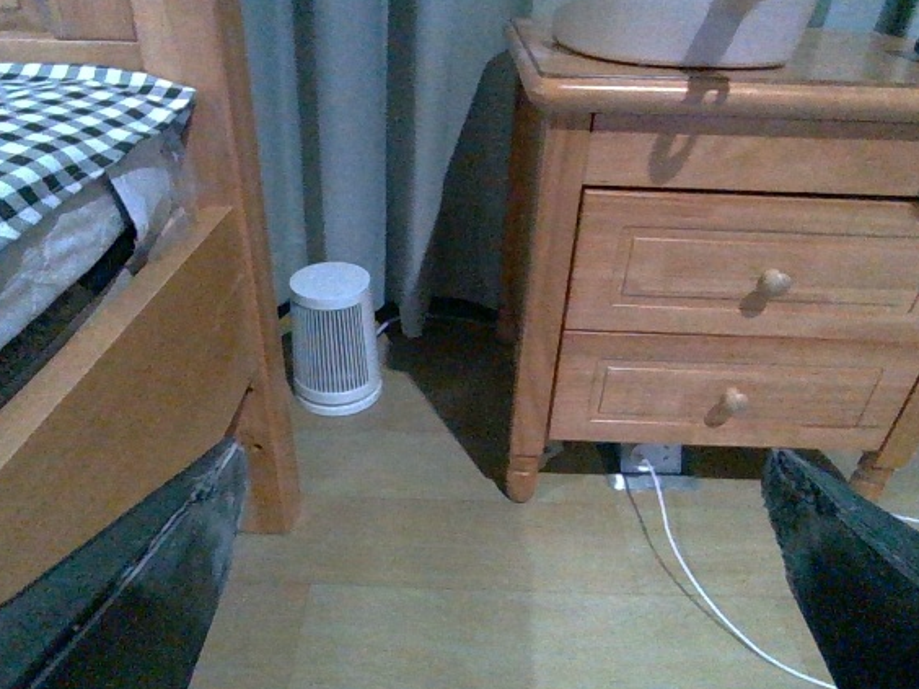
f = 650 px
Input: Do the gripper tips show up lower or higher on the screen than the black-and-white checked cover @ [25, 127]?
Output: In the photo, the gripper tips appear lower than the black-and-white checked cover @ [25, 127].
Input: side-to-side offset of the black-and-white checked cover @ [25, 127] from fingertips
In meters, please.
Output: Close to 0.249 meters to the left.
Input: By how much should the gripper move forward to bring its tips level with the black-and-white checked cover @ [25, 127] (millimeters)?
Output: Roughly 301 millimeters.
